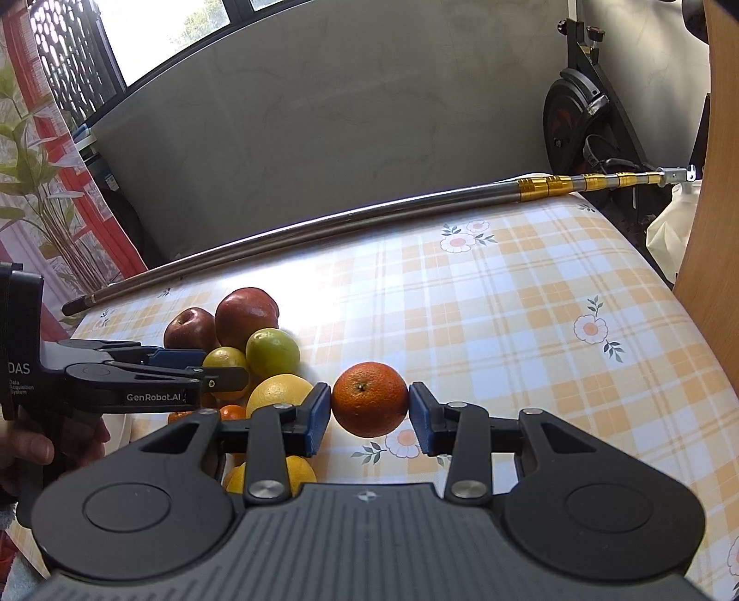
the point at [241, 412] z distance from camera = 243 millimeters
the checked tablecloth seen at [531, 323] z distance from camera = 258 millimeters
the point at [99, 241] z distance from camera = 838 millimeters
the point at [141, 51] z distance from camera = 1050 millimeters
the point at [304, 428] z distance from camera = 94 millimeters
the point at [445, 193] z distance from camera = 411 millimeters
